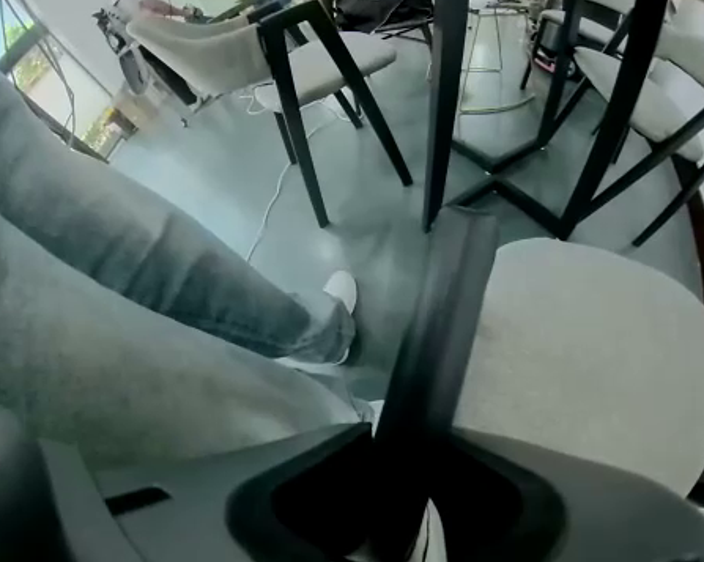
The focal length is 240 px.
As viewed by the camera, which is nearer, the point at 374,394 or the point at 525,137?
the point at 374,394

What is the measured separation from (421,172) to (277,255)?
0.620 meters

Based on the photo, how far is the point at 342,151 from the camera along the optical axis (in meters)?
1.018

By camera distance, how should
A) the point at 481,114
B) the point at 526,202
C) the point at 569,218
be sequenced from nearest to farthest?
the point at 569,218 < the point at 526,202 < the point at 481,114

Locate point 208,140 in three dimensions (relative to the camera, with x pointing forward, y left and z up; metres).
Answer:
(1.503, 1.023, 0.980)

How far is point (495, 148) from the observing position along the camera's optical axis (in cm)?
80.2

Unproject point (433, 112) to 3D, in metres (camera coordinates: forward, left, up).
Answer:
(0.397, -0.142, 0.330)

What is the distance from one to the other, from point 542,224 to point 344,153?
0.842 metres

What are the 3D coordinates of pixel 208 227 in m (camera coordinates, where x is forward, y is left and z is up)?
(1.117, 0.699, 0.267)

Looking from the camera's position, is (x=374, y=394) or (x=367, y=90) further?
(x=374, y=394)

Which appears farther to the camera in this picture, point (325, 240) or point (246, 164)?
point (246, 164)

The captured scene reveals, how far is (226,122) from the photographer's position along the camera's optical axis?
153.7cm

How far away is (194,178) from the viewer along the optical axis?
53.38 inches

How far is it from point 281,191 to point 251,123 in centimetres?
78.5

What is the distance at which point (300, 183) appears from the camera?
3.319ft

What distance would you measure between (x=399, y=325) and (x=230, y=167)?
1.247 m

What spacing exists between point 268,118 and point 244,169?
0.429 meters

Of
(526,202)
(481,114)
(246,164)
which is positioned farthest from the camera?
(246,164)

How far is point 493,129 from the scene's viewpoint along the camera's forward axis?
842 mm

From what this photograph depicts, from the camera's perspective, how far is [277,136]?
1215mm

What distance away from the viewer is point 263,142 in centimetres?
123.5

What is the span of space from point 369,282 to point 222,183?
1.026 metres

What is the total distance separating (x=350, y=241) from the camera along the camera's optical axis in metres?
0.826
